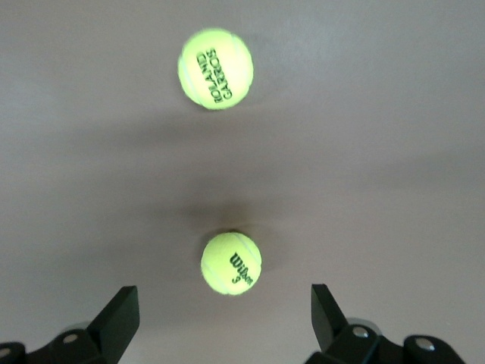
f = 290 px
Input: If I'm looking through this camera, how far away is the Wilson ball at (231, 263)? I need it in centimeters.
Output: 30.0 centimeters
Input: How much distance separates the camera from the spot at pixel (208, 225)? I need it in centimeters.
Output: 35.1 centimeters
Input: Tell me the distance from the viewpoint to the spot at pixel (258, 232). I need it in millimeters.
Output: 354 millimeters
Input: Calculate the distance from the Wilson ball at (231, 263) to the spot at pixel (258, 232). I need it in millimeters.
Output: 66 millimeters
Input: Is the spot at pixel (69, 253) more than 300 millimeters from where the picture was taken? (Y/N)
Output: Y
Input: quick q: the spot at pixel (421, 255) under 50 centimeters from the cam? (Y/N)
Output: Y
